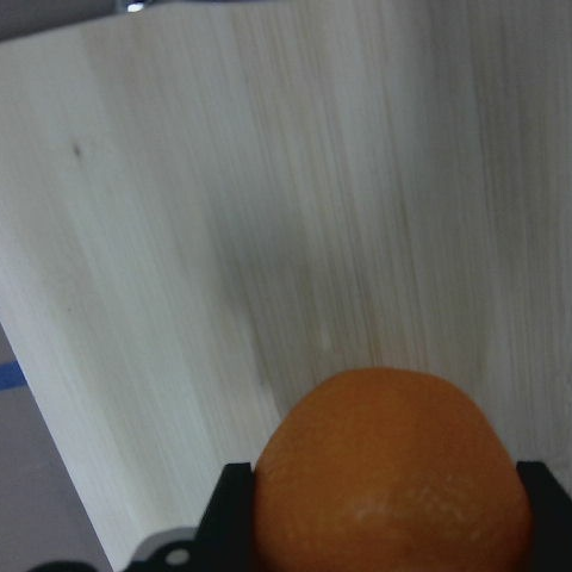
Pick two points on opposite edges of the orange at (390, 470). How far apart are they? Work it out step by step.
True size ≈ 6.3 cm
Endpoints: (255, 470), (514, 470)
Size in the image = 514 − 255 = 259 px
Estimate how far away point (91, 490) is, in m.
0.191
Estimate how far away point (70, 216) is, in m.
0.155
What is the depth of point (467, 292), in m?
0.159
